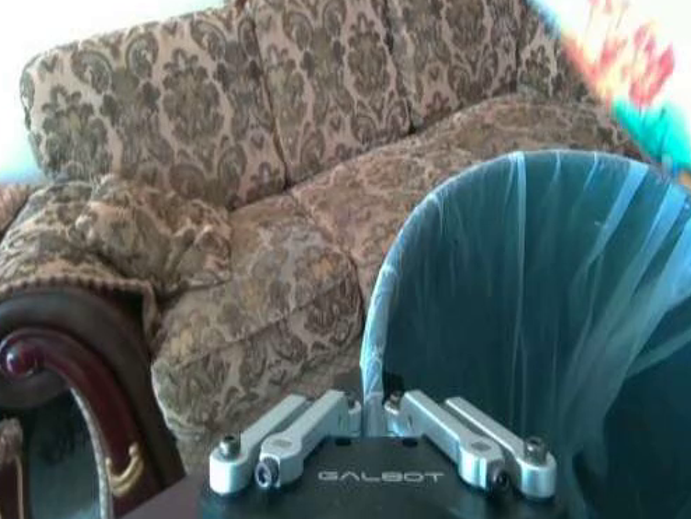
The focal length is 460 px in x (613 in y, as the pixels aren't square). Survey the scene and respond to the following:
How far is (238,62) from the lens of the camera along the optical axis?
1561 millimetres

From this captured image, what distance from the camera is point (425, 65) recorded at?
1799mm

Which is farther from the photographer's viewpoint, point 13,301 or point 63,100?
point 63,100

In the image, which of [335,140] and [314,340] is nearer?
[314,340]

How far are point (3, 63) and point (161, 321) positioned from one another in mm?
1025

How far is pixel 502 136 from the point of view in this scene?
1.567 m

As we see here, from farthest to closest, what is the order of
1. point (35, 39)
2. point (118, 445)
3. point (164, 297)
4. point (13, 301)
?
point (35, 39), point (164, 297), point (118, 445), point (13, 301)

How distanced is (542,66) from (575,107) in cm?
29.8

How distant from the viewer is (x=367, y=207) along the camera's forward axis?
4.516ft

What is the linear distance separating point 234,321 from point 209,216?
34.8 cm

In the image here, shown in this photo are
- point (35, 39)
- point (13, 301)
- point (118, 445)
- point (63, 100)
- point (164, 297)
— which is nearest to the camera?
point (13, 301)

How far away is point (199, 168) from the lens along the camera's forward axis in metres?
1.537

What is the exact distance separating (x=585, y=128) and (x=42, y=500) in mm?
1825

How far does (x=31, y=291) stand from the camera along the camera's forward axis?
37.10 inches

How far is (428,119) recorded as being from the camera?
183.5 cm

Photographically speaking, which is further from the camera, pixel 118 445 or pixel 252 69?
pixel 252 69

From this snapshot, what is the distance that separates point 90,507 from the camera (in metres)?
1.309

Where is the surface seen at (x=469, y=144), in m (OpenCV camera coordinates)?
(0.442, -0.309, 1.615)

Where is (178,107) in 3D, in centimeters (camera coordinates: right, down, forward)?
(-55.7, -38.2, 149.2)

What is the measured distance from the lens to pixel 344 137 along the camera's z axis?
172.2cm

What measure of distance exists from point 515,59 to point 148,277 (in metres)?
1.614

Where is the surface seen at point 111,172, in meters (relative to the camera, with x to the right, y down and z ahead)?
(-0.751, -0.209, 1.440)

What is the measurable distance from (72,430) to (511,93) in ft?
6.069
